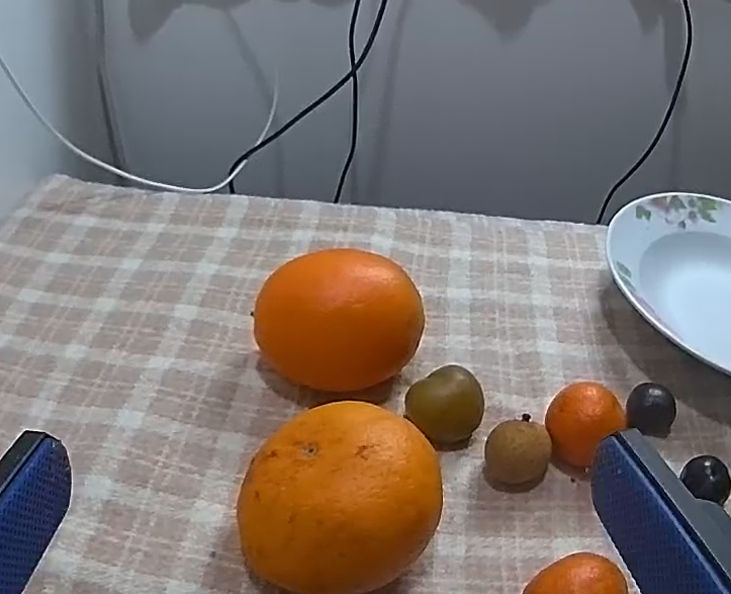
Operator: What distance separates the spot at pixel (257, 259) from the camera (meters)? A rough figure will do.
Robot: 0.36 m
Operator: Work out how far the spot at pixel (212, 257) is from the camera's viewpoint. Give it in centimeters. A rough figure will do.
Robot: 36 cm
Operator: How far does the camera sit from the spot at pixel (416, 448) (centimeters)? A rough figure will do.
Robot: 20 cm
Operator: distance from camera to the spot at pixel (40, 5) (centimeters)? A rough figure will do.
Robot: 39 cm
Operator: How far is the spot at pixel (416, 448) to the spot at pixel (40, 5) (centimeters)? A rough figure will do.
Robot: 42 cm
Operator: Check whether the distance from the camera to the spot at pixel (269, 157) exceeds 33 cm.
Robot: yes
